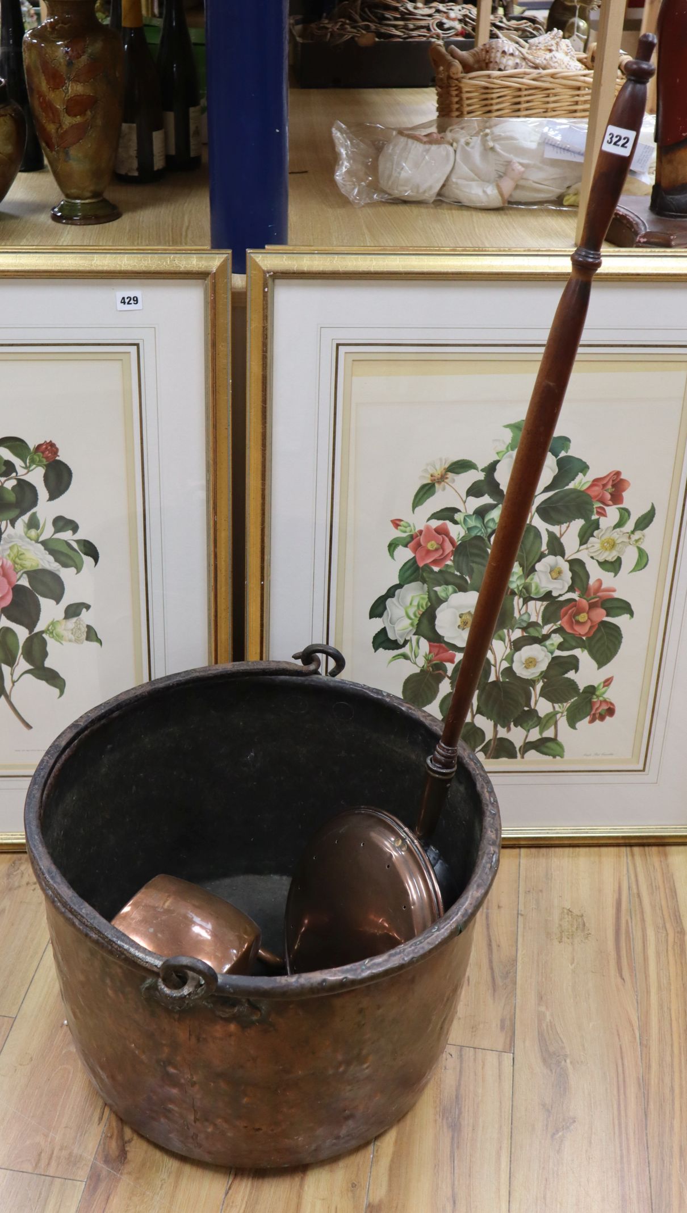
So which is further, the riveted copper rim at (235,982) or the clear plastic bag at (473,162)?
Between the riveted copper rim at (235,982) and the clear plastic bag at (473,162), the more distant from the lens is the clear plastic bag.
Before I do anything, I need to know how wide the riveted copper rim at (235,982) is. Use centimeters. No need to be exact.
Side to side, the width of the riveted copper rim at (235,982) is about 50 cm.
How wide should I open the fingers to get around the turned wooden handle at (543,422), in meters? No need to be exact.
The turned wooden handle at (543,422) measures 0.03 m across.
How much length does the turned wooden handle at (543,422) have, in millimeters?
The estimate for the length of the turned wooden handle at (543,422) is 838 mm.
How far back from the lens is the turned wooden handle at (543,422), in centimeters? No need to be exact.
Seen from the camera, the turned wooden handle at (543,422) lies at a depth of 162 cm.
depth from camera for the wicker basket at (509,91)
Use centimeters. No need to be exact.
The wicker basket at (509,91) is at a depth of 210 cm.
